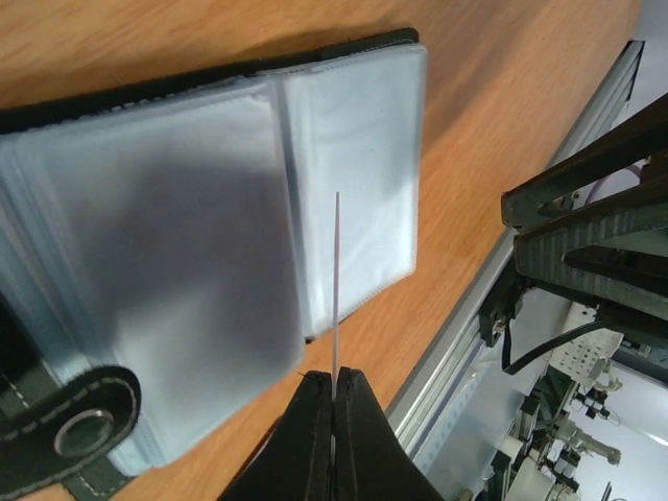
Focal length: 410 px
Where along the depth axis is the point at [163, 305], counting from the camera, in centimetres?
The depth is 9.5 centimetres.
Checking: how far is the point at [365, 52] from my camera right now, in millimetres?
Somewhere near 129 millimetres.
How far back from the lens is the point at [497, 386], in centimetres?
It's about 50.2 centimetres away.
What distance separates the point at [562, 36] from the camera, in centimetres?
Roughly 27.9 centimetres from the viewpoint.
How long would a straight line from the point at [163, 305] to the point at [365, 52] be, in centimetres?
About 9.6 centimetres.
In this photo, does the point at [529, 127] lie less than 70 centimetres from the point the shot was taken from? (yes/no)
Yes.
